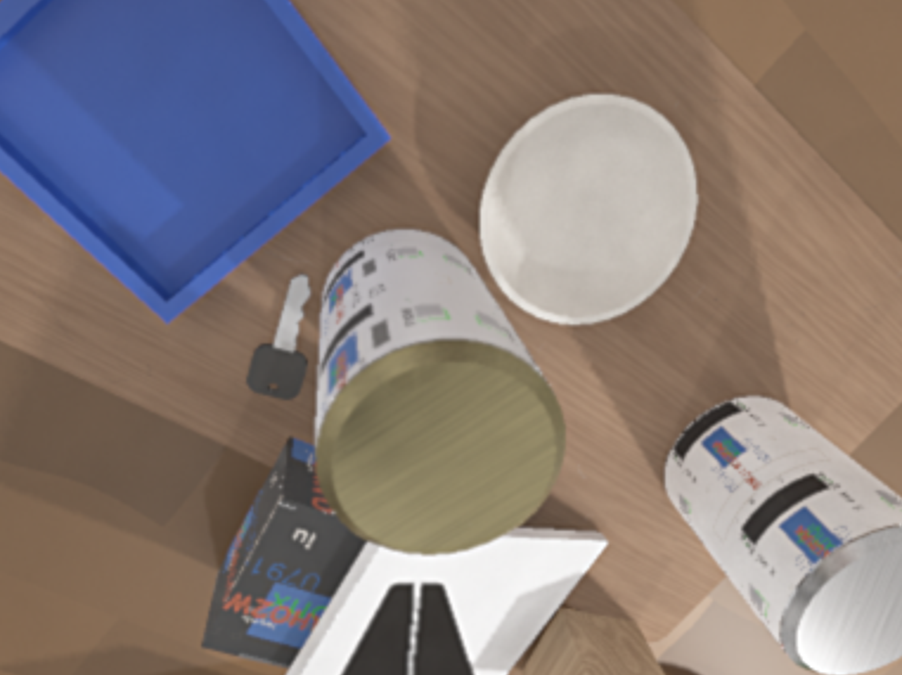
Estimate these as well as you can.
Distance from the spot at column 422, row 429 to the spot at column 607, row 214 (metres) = 0.15 metres
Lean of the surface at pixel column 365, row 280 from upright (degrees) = 0 degrees
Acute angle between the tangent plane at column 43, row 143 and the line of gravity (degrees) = 90 degrees
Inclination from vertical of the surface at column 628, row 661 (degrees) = 0 degrees
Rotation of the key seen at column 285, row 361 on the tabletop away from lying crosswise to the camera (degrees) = 70 degrees
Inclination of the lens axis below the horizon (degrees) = 66 degrees
